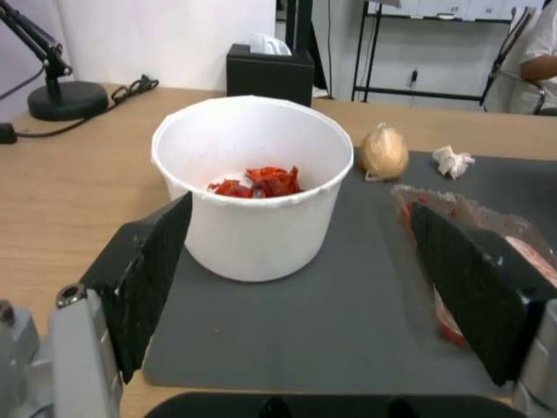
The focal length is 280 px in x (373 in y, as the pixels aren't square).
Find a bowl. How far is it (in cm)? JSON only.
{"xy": [255, 232], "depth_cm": 25.3}
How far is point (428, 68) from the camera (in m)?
2.943
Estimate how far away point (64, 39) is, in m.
0.722
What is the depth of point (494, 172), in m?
0.519
